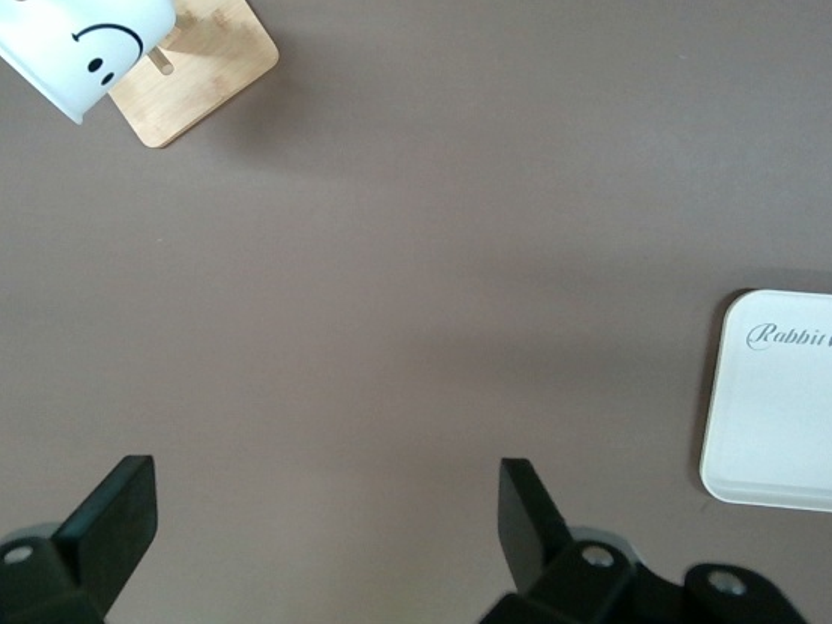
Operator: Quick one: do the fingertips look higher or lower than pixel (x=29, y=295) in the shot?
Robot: lower
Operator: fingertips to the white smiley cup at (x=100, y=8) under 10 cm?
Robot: no
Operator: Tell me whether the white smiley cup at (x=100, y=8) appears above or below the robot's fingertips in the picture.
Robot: above
